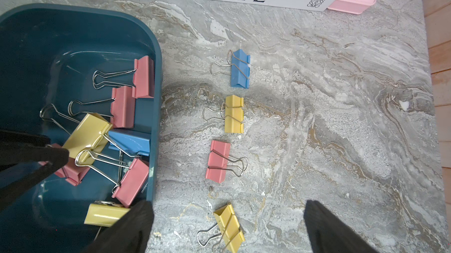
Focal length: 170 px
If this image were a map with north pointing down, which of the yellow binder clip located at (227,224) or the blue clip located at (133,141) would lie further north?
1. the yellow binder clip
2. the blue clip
1. the yellow binder clip
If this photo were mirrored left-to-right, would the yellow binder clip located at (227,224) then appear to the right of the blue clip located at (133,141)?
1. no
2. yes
1. no
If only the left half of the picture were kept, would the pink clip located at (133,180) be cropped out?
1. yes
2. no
2. no
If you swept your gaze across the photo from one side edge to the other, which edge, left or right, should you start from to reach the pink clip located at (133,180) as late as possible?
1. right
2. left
1. right
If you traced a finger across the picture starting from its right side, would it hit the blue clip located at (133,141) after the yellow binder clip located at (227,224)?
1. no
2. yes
2. yes
